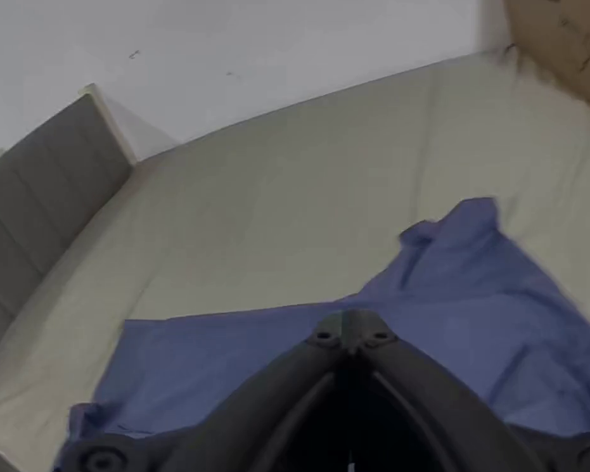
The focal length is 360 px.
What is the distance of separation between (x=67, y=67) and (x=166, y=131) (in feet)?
1.762

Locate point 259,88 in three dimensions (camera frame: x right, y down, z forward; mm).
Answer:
(-131, -496, 1153)

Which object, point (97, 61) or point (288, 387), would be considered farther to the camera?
point (97, 61)

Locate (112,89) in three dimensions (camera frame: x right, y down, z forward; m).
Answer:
(-0.748, -0.541, 1.246)

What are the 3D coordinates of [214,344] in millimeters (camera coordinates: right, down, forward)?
(-114, 153, 492)

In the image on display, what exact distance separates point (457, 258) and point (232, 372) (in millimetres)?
315

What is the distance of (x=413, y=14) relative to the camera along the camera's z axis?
0.894 meters

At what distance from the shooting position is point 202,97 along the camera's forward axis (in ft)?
3.976

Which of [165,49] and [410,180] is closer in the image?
[410,180]

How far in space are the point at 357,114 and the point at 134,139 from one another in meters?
0.986

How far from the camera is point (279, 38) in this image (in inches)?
40.29

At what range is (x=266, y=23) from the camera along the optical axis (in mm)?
995

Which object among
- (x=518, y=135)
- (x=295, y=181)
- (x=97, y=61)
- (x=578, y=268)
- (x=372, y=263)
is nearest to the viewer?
(x=578, y=268)

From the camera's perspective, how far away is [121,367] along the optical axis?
1.753 ft

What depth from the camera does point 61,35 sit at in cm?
110.9

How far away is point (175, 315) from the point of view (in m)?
0.579

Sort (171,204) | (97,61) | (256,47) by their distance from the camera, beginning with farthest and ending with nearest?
(97,61) > (256,47) > (171,204)

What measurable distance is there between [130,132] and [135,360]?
1.120m

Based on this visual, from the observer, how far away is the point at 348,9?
0.923 m

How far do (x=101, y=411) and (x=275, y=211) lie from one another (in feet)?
1.526

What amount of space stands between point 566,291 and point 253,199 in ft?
1.976

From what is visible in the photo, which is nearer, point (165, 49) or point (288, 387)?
point (288, 387)

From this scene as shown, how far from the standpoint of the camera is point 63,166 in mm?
1075
